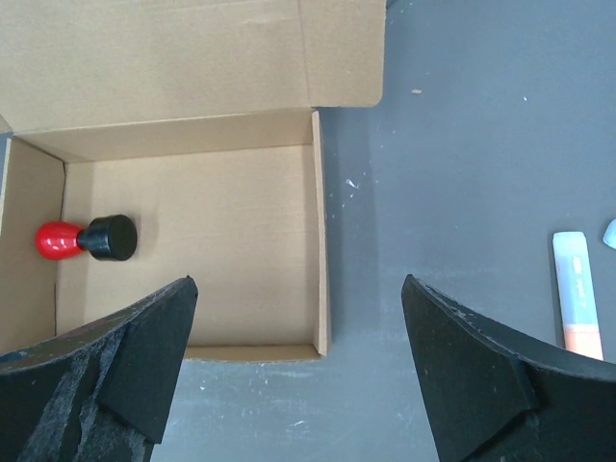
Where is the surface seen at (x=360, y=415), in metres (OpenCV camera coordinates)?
(0.043, 0.148, 0.306)

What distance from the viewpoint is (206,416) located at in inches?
12.57

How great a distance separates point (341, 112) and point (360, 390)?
0.803 feet

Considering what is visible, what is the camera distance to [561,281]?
0.299 meters

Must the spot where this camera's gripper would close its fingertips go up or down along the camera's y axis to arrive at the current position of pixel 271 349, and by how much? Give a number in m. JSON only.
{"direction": "down", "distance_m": 0.075}

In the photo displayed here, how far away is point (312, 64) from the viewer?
0.255m

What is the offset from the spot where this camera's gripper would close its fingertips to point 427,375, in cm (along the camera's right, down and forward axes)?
(4.2, 2.5, -2.9)

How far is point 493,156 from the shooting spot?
327 millimetres

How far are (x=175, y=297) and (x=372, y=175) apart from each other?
24.4 cm

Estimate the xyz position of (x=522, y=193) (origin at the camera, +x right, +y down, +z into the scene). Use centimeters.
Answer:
(18.3, -3.4, 31.9)

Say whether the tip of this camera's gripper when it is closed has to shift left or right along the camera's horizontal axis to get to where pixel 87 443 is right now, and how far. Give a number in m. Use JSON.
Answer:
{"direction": "left", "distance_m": 0.041}

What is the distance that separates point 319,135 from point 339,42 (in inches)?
2.77

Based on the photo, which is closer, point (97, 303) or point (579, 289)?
point (579, 289)

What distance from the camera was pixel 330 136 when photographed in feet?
1.135

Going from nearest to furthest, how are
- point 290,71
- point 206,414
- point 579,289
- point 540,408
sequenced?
point 540,408, point 290,71, point 579,289, point 206,414

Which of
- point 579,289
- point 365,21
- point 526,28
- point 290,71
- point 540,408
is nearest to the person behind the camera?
point 540,408

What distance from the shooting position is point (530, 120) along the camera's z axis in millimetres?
328

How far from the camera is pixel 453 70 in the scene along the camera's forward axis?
0.343m

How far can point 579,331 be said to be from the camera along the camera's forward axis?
285 millimetres

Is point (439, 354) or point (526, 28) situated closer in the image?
point (439, 354)

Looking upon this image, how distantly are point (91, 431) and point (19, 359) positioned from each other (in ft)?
0.067

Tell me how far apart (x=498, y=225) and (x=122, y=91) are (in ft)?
1.057

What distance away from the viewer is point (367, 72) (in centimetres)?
25.1

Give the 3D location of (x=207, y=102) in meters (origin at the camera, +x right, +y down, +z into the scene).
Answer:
(-0.077, -0.100, 0.286)

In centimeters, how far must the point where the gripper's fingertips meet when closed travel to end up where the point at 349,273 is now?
18.1

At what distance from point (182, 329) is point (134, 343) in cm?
3.8

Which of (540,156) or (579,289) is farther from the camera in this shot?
(540,156)
